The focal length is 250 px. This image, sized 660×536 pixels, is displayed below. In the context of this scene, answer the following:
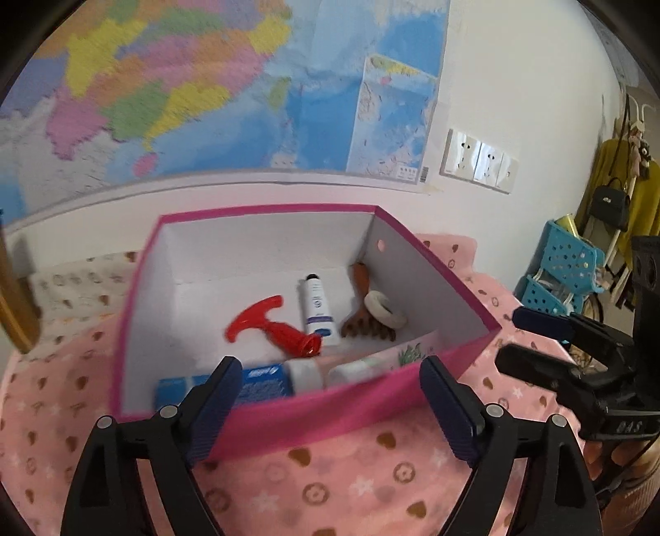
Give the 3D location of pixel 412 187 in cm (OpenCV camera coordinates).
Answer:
(13.4, -16.5, 37.8)

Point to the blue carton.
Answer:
(247, 382)

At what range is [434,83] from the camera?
0.27 m

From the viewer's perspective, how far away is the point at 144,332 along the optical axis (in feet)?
0.52

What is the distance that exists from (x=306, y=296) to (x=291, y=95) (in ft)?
0.82

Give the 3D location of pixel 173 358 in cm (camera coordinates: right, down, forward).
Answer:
(-16.3, 7.3, 22.0)

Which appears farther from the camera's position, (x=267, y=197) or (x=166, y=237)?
(x=267, y=197)

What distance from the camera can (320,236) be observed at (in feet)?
1.11

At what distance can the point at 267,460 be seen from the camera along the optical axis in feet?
0.55

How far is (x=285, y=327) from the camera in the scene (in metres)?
0.25

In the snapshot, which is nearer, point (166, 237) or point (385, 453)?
point (385, 453)

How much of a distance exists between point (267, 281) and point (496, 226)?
530mm

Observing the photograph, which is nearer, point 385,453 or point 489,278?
point 385,453

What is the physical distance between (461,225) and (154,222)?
54.1cm

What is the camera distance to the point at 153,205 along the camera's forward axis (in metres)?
0.26

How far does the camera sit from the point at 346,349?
0.879 feet

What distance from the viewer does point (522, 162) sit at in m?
0.41

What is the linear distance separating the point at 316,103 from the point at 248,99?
0.09 meters
